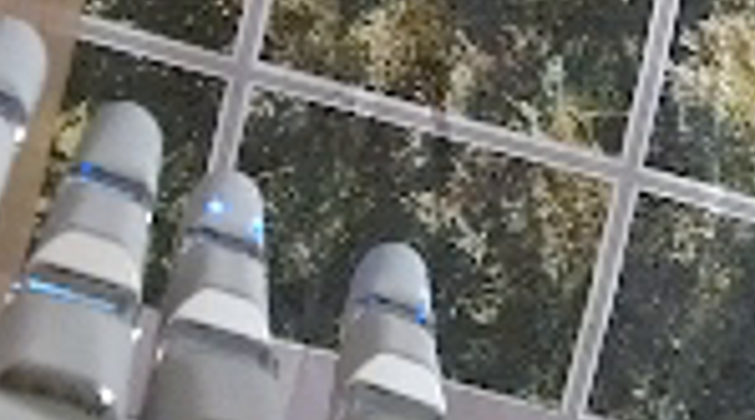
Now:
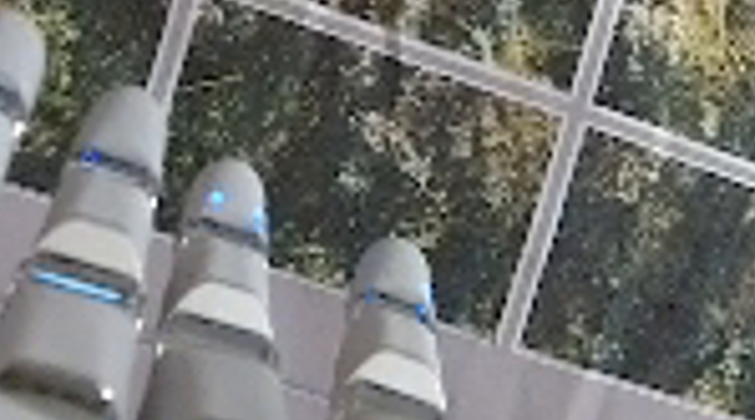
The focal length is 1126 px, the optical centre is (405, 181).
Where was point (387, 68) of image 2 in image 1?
[438, 147]
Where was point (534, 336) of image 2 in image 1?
[600, 402]
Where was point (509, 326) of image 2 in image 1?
[574, 394]
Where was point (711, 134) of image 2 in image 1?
out of view
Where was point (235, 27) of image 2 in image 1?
[286, 119]
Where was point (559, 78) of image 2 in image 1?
[609, 144]
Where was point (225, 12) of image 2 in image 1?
[275, 105]
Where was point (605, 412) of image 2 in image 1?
out of view
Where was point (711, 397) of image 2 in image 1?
out of view
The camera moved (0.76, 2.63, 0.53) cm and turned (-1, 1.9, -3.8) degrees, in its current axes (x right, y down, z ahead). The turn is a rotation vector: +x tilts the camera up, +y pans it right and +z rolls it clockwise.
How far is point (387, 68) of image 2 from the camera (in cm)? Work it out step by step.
Same point in image 1: (438, 147)
Lens distortion: small, but non-square pixels can throw off triangulation
Depth ≈ 55.0 cm
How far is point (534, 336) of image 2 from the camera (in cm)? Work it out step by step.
Same point in image 1: (600, 402)
Lens distortion: small, but non-square pixels can throw off triangulation
Depth ≈ 56.6 cm
